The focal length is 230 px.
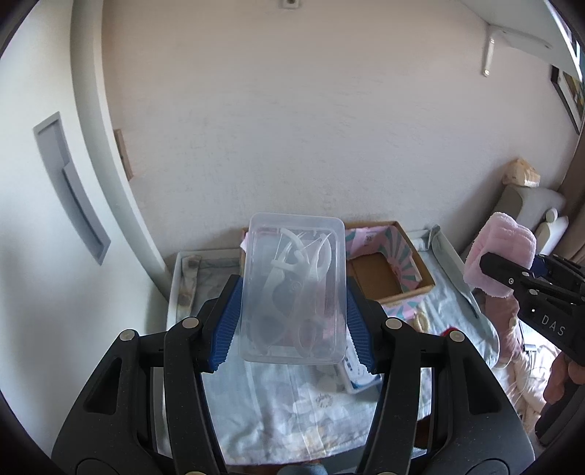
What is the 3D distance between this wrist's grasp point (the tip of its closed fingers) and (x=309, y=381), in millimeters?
252

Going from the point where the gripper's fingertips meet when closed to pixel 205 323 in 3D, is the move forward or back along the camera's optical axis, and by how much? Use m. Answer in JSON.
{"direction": "back", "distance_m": 0.054}

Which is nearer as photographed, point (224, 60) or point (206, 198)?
point (224, 60)

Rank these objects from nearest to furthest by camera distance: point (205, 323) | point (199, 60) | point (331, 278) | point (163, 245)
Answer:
point (205, 323), point (331, 278), point (199, 60), point (163, 245)

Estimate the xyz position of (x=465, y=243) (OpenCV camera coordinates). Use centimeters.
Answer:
(64.3, 1.0, 64.0)

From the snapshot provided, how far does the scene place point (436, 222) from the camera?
1.733ft

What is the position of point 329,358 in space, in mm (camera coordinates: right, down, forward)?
(19, 55, 93)

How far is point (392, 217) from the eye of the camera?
1.589 feet

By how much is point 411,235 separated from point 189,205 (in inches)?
20.75

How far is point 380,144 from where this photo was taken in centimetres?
36.1

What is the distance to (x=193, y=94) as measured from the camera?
241mm

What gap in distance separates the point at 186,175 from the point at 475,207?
0.789 meters

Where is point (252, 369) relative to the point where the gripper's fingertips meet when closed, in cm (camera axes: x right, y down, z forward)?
(-5.9, 17.0, 18.3)

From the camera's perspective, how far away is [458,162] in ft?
1.330

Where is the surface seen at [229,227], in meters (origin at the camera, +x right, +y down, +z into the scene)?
(-0.117, -0.026, 0.421)

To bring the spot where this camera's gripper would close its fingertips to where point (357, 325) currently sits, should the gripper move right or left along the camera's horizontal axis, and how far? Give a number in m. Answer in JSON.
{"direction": "right", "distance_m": 0.028}

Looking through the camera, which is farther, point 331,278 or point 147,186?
point 147,186

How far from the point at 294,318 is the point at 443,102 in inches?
18.67

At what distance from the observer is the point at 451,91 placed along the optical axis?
281 mm

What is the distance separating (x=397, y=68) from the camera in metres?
0.256

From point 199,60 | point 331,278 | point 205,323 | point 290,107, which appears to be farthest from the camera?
point 290,107

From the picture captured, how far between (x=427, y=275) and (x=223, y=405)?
42.1 centimetres

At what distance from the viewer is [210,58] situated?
0.691ft

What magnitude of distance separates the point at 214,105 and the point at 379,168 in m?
0.315

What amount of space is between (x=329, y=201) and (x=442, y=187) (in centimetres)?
30.9

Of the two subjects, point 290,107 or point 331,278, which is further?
point 290,107

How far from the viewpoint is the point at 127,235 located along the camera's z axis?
12.59 inches
